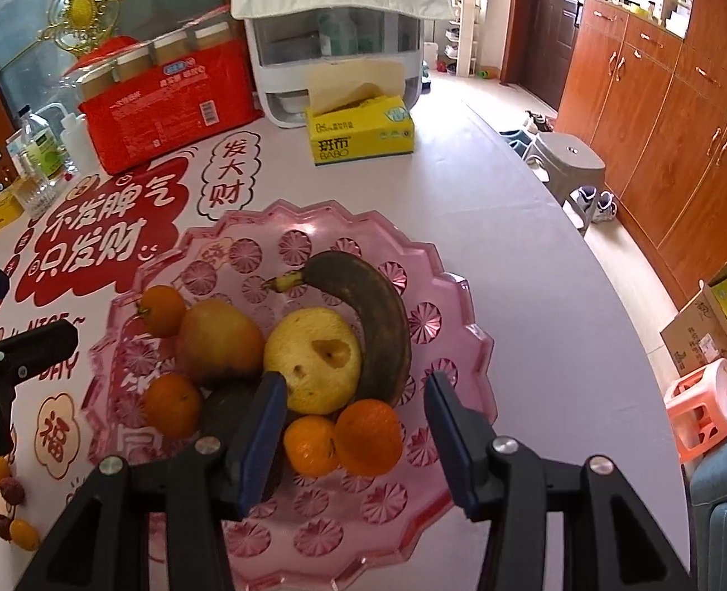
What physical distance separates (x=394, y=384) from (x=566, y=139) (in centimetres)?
138.6

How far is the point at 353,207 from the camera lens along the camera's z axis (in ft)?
1.209

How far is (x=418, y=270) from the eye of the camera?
0.241m

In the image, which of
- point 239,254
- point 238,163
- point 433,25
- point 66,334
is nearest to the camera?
point 66,334

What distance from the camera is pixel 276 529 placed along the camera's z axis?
6.37 inches

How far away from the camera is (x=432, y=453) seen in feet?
0.586

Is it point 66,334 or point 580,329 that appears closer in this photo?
point 66,334

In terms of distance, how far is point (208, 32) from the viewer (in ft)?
1.200

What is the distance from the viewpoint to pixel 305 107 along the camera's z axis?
45.6 centimetres

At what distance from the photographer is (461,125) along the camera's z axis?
18.88 inches

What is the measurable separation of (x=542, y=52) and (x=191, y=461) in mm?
3235

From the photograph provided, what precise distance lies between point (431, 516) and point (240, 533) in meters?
0.110

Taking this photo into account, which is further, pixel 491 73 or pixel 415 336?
pixel 491 73

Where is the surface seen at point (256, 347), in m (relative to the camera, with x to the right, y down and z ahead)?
(-0.071, 0.035, 0.216)

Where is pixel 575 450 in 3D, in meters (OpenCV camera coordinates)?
(0.169, 0.123, 0.213)

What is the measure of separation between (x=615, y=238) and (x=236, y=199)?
5.535 ft

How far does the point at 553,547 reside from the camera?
171 mm

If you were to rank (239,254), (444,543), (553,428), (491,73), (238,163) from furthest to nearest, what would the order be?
(491,73) → (238,163) → (239,254) → (553,428) → (444,543)

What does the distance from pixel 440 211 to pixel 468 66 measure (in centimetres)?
295.2

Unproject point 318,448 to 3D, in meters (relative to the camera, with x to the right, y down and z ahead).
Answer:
(-0.026, 0.090, 0.184)

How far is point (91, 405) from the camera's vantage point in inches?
6.61

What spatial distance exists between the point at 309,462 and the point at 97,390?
0.511ft

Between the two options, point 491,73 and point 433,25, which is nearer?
point 433,25
